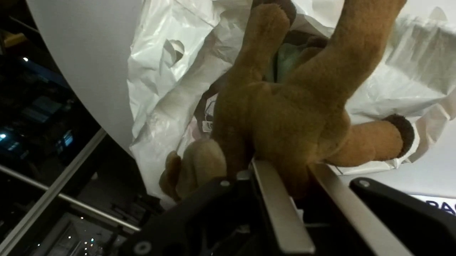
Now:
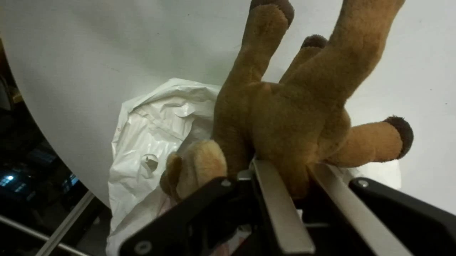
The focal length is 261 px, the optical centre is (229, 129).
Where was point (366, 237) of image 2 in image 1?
on the gripper
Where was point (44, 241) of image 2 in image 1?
[43, 191]
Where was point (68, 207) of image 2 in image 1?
[66, 161]
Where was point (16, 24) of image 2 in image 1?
out of view
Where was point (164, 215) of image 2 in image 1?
on the gripper
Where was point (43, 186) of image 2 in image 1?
[39, 139]
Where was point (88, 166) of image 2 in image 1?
[101, 96]
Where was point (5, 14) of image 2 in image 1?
out of view
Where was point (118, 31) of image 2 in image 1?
out of view
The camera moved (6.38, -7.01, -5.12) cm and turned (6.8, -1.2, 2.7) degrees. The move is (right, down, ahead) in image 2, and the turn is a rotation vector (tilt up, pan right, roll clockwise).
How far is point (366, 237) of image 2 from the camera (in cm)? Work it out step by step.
Same point in image 1: it moves with the camera, so can't triangulate
Estimated depth ≈ 7.7 cm
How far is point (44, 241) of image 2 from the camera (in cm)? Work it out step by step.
Same point in image 1: (43, 191)
Lens distortion: small
Without the rotation = (43, 191) rotated by (-6.8, 1.2, -2.7) degrees = (48, 233)
Disparity in y = 233 - 241 = -8 px, too small to triangulate
Estimated depth ≈ 153.7 cm
